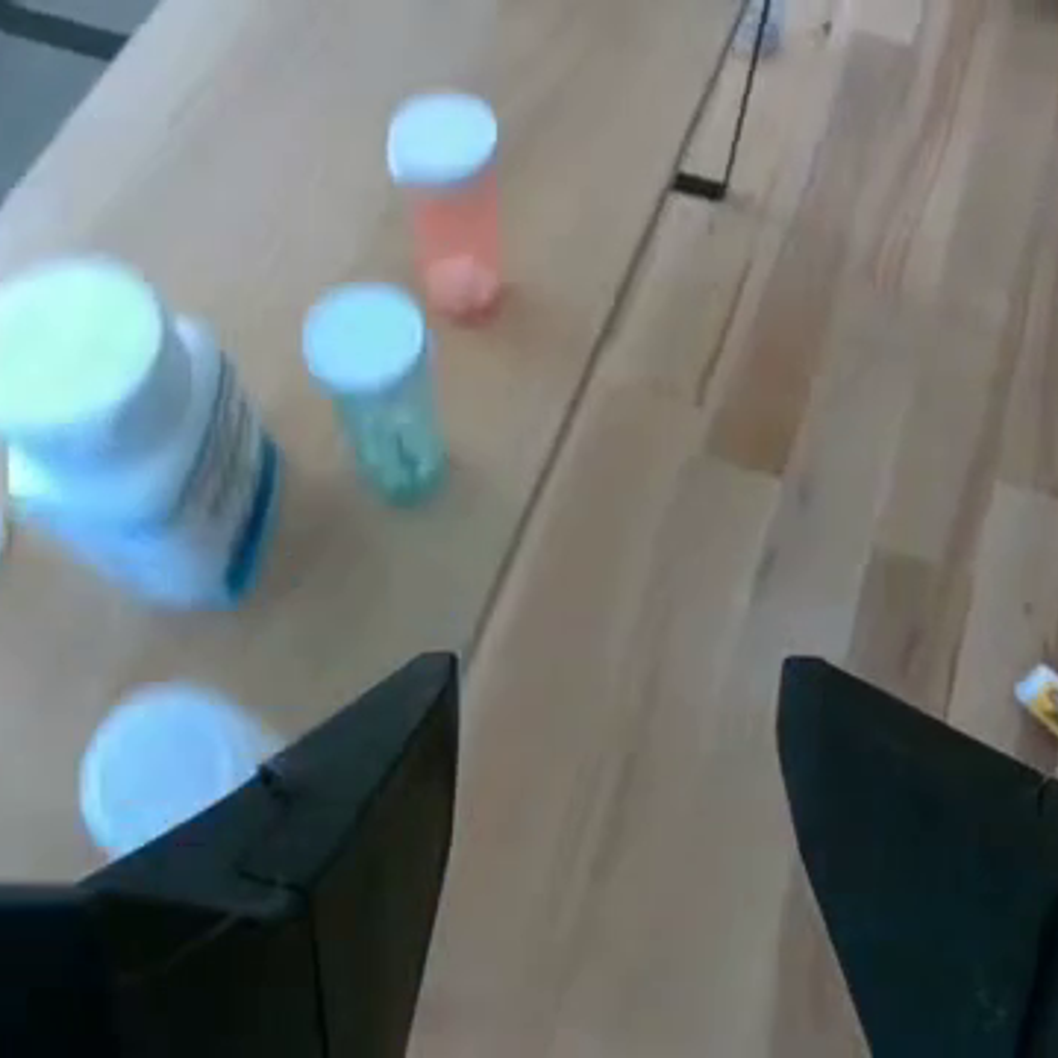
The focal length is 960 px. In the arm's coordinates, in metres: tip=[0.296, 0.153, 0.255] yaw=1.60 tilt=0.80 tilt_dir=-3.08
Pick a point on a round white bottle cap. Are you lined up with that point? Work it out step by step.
Round white bottle cap: at (174, 750)
Where the gripper would land if lowered vertically: (603, 903)
Offset right in the picture: about -0.079 m
Offset up in the picture: about 0.009 m
Picture right, in the arm's axes = (cos(yaw), sin(yaw)) = (cos(1.60), sin(1.60)) = (-0.029, 1.000)
Picture up, in the arm's axes = (-sin(yaw), cos(yaw)) = (-1.000, -0.029)
Move = offset right * picture right + offset up * picture up = -0.079 * (-0.029, 1.000) + 0.009 * (-1.000, -0.029) = (-0.007, -0.079) m
New position = tip + move = (0.296, 0.153) + (-0.007, -0.079) = (0.289, 0.074) m
Length of the move = sqrt((-0.007)^2 + (-0.079)^2) = 0.079 m
Lined up (within 0.02 m)? 0.079 >= 0.02, so no
